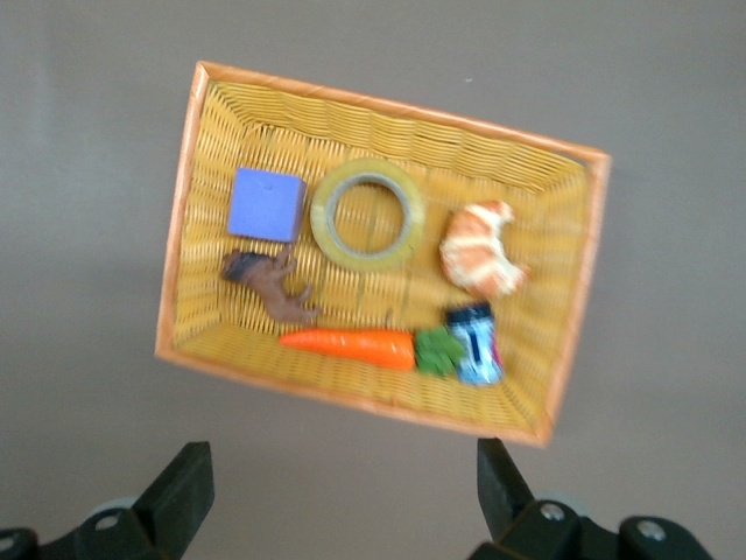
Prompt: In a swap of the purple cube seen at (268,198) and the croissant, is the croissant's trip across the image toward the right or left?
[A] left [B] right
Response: A

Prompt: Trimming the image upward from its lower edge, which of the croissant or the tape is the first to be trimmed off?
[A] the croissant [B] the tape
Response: A

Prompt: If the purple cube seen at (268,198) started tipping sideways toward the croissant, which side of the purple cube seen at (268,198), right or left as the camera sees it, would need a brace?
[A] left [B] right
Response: B

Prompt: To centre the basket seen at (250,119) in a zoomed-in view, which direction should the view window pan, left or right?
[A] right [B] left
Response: B

